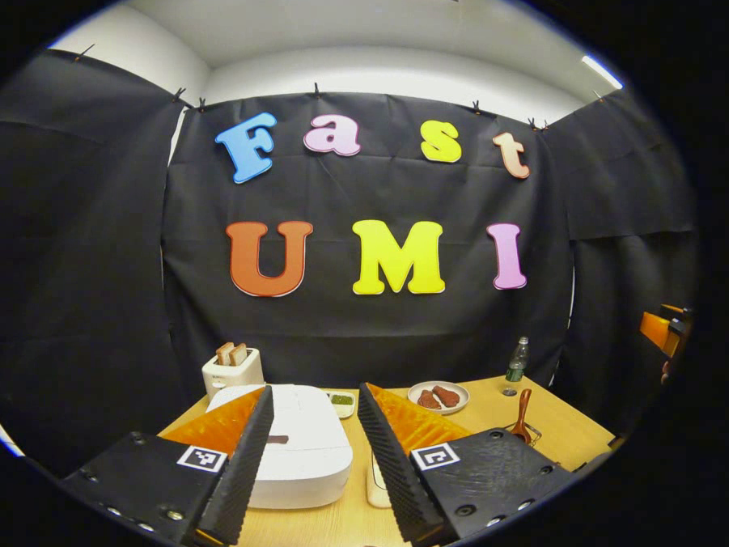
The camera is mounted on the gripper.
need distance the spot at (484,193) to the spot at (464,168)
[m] 0.151
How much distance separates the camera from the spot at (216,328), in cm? 82.0
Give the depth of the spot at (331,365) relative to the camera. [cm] 89.5
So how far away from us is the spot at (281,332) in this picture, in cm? 87.3
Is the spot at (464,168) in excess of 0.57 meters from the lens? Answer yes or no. yes
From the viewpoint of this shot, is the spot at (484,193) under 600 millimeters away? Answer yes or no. no
